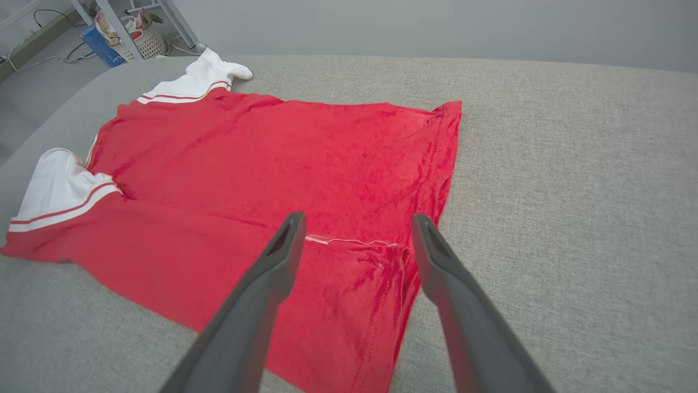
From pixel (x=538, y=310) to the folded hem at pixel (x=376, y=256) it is 10.2 cm.
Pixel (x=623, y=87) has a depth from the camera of 23.9 cm.
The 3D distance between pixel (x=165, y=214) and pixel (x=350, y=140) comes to 18.3 cm.
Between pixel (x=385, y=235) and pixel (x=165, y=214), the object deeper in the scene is pixel (x=165, y=214).
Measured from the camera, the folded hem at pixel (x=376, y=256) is 18.8 cm away.
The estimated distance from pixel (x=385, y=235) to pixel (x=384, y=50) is 45.9 cm.
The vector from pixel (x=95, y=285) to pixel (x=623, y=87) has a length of 52.9 cm.
